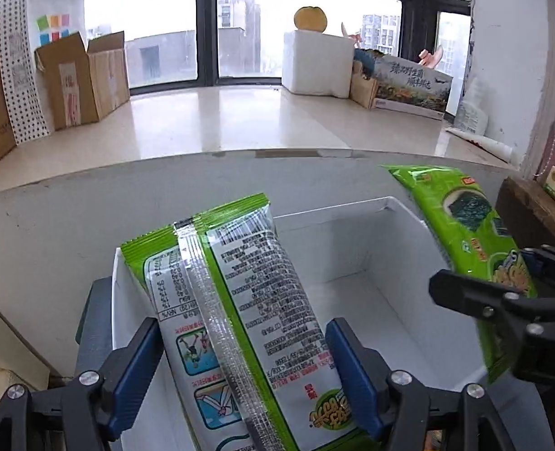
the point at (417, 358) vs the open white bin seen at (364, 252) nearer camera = the point at (417, 358)
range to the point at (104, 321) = 267mm
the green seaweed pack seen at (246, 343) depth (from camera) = 96mm
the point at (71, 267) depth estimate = 363mm
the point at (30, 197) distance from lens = 278mm
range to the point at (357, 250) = 322mm
